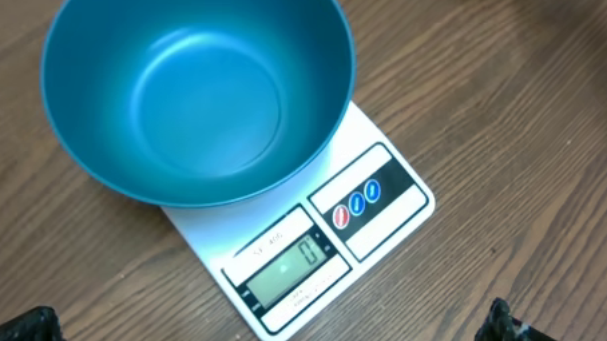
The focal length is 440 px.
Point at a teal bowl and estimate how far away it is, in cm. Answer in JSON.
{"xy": [198, 70], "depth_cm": 30.2}
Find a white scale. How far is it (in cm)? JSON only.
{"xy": [288, 245], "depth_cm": 28.3}
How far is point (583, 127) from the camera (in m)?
0.336
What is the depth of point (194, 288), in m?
0.291
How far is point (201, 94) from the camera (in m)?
0.298
